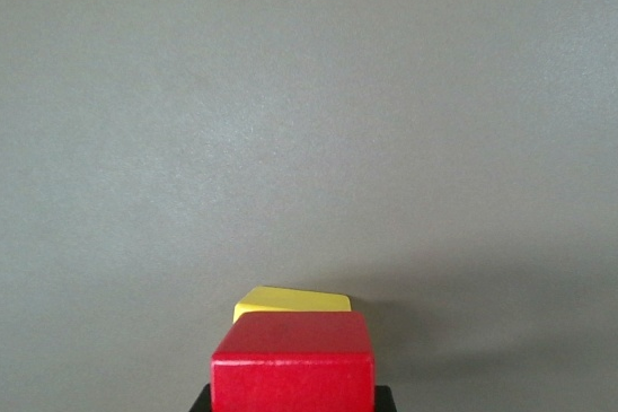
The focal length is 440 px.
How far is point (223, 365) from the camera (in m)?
0.130
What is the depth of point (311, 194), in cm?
22.1
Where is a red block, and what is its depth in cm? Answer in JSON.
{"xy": [293, 382], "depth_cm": 13.0}
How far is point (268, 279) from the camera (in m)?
0.225
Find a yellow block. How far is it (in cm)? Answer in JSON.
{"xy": [264, 299], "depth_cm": 19.6}
